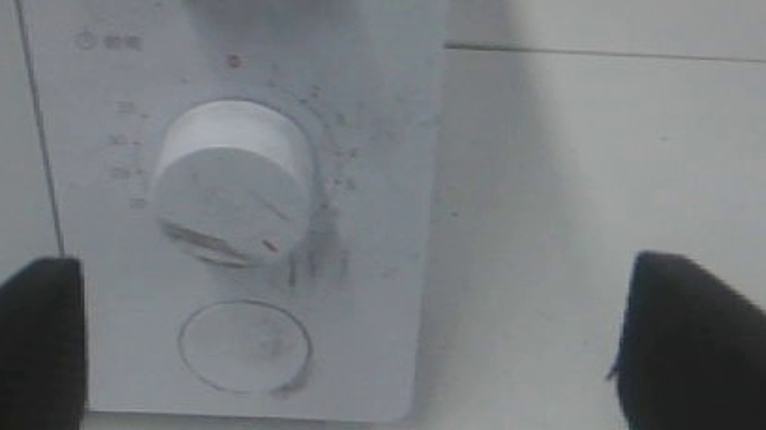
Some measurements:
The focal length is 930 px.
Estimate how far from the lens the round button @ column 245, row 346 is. approx. 260 mm
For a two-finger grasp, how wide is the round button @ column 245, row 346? approx. 36 mm
